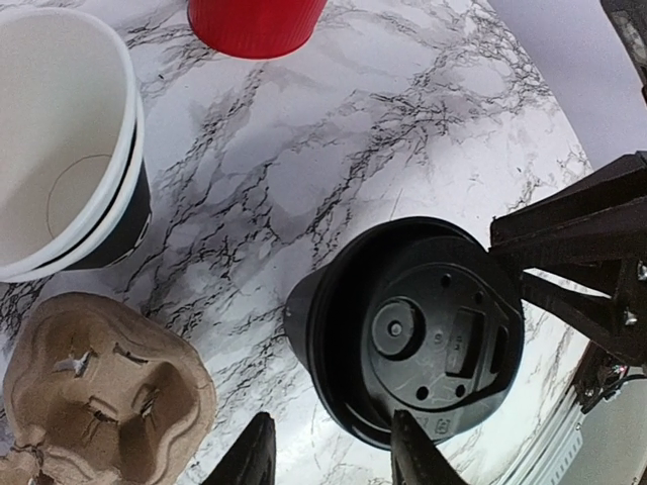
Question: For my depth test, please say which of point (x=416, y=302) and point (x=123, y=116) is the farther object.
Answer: point (x=416, y=302)

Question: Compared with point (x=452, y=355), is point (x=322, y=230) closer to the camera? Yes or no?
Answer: no

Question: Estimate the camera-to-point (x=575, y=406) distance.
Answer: 31.5 cm

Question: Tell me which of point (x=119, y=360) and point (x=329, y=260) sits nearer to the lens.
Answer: point (x=119, y=360)

